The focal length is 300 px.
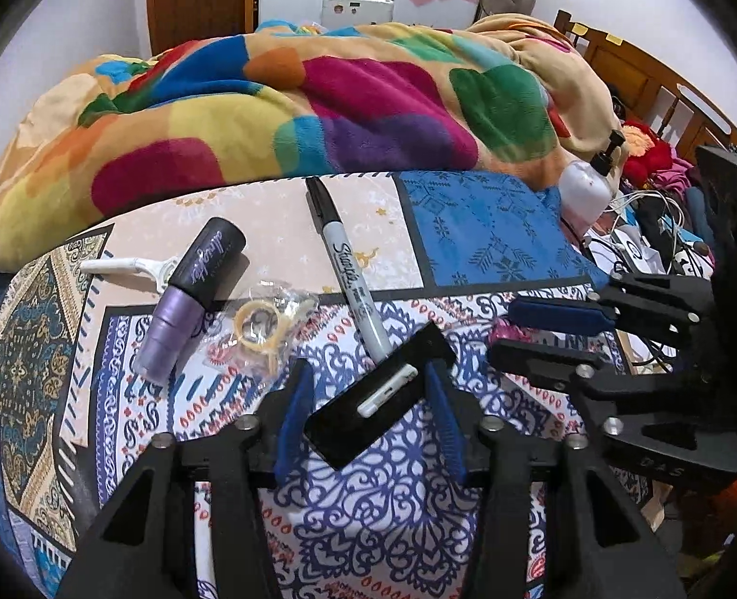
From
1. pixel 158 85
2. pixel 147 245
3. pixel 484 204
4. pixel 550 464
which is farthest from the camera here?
pixel 158 85

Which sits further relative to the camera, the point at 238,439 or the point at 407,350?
the point at 407,350

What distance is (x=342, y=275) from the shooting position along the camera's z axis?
0.150 metres

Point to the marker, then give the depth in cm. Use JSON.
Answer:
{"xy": [348, 276], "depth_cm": 14.9}

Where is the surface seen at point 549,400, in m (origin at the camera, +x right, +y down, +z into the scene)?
(0.095, 0.054, 0.128)

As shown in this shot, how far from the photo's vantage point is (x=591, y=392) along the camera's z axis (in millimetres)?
81

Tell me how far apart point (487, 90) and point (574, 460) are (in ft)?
1.160

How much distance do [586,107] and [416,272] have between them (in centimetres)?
48.8

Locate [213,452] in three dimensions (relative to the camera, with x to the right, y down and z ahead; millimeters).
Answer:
(-41, 40, 62)

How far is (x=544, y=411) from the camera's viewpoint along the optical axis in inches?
4.90

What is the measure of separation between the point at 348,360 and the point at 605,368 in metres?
0.113

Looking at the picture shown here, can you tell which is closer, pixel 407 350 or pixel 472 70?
pixel 407 350

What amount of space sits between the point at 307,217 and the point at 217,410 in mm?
121

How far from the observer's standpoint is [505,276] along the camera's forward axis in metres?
0.167

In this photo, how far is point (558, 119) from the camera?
34.2cm

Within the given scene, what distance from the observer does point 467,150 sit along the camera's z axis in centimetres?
24.7

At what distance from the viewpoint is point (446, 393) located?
95 millimetres

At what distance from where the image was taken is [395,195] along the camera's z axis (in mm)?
190
